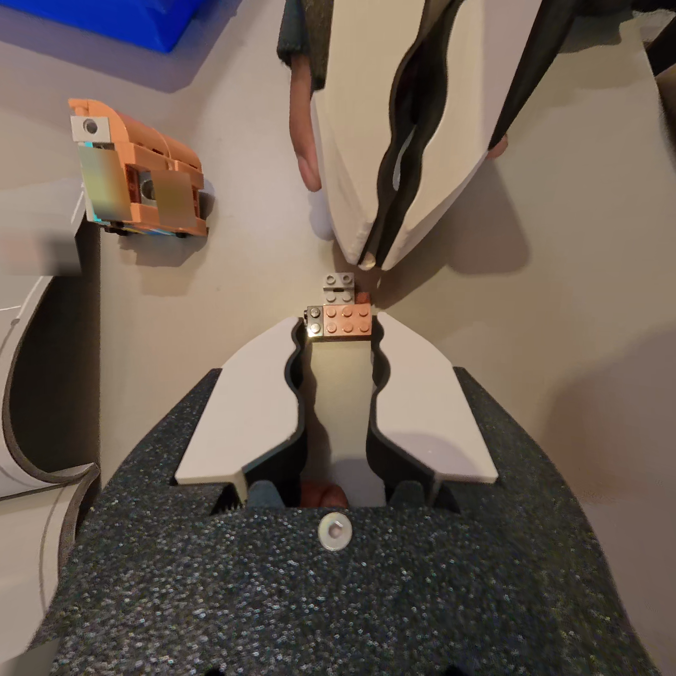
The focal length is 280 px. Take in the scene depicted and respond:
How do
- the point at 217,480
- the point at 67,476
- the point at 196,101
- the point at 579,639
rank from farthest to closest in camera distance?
the point at 196,101 → the point at 67,476 → the point at 217,480 → the point at 579,639

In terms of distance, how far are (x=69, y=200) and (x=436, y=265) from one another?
0.207 m

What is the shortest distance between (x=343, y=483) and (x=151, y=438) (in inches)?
3.51

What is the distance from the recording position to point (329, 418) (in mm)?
139

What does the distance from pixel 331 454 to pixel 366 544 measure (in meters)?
0.089

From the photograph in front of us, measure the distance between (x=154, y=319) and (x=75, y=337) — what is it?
40 mm

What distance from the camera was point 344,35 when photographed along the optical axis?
82 millimetres

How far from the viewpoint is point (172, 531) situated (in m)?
0.053

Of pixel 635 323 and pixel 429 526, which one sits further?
pixel 635 323

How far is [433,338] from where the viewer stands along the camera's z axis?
14.7 cm

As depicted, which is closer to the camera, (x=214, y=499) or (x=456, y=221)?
(x=214, y=499)

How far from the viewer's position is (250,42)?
193 millimetres

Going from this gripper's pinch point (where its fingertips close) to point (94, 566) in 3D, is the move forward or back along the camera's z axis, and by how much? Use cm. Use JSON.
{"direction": "back", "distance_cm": 9.5}

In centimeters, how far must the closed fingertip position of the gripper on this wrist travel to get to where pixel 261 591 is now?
11.2

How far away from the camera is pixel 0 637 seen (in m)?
0.106

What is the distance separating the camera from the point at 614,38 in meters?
0.192

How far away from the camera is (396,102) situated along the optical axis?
12.7 centimetres

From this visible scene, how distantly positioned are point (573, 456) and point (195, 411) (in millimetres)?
164

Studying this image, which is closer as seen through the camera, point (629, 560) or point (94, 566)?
point (94, 566)

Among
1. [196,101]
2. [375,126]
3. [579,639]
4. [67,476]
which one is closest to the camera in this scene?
[579,639]

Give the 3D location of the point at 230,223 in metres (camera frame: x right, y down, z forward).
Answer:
(-0.061, -0.065, 0.162)

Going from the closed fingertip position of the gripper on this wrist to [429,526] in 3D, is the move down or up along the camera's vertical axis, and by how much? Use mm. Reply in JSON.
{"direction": "down", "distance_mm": 43}

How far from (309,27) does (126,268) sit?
141 mm

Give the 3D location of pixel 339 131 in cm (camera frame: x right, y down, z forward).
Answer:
(0.0, -6.6, 9.1)

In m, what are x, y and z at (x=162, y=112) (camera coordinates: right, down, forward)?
(-0.111, -0.143, 0.180)

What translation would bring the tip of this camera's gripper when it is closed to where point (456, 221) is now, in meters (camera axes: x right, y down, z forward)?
(0.069, -0.057, 0.018)

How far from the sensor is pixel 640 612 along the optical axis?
0.120 m
